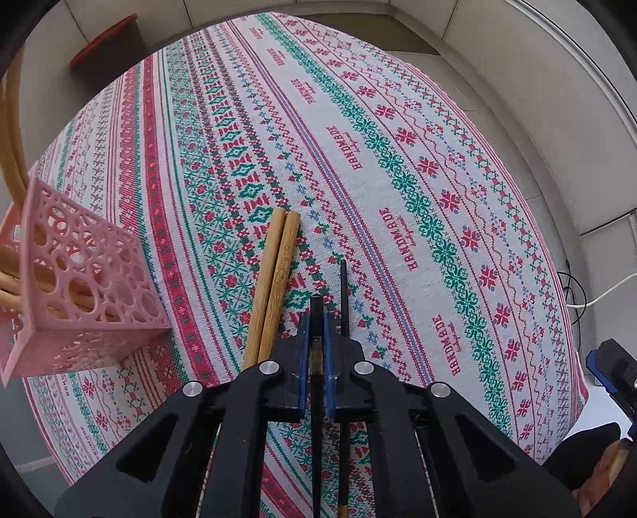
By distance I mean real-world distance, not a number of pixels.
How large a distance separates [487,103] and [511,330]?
2.560 ft

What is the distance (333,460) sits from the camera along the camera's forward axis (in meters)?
0.110

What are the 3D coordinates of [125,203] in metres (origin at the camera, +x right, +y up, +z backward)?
(-0.153, 0.045, -0.146)

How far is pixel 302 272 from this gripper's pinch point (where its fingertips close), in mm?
30

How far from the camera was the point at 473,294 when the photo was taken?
13.4cm

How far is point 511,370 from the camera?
121 millimetres

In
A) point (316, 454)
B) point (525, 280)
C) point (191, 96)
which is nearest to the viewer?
point (316, 454)

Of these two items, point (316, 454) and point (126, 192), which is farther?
point (126, 192)

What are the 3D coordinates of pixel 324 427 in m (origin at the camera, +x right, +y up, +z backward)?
(0.003, -0.093, -0.115)

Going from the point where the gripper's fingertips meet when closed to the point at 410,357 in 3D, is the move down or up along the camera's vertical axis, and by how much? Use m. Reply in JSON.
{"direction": "down", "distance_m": 0.020}

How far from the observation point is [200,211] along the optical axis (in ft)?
0.472

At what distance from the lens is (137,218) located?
144 millimetres

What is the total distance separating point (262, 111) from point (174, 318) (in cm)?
16.2

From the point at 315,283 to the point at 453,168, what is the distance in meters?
0.131

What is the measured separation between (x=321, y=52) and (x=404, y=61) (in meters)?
0.622

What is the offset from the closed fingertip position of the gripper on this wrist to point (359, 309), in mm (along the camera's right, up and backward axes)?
(22, 8, -1)

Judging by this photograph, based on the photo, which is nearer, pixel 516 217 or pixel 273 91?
pixel 516 217

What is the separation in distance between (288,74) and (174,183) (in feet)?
0.457

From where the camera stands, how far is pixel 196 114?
16.4cm

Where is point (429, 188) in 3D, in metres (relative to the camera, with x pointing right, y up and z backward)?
(0.075, 0.048, -0.149)

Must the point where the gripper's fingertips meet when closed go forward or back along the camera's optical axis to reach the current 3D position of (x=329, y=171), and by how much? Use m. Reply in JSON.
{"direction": "forward", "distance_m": 0.020}

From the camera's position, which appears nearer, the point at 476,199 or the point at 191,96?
the point at 476,199

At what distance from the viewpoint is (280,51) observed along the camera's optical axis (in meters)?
0.184

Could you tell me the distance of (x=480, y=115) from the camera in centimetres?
51.0

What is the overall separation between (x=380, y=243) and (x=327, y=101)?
0.122 meters

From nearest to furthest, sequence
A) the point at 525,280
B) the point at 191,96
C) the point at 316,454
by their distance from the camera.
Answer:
the point at 316,454 < the point at 525,280 < the point at 191,96

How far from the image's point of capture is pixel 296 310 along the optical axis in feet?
0.430
